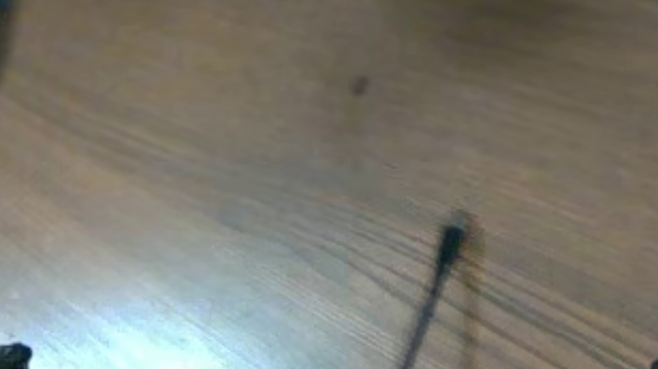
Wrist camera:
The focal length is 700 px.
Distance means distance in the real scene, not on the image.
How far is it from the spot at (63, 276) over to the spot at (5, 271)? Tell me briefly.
It comes to 7.5 cm.
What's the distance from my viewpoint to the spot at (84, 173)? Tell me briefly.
Its depth is about 50.9 cm.
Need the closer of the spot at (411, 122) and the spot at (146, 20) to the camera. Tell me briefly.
The spot at (411, 122) sits closer.
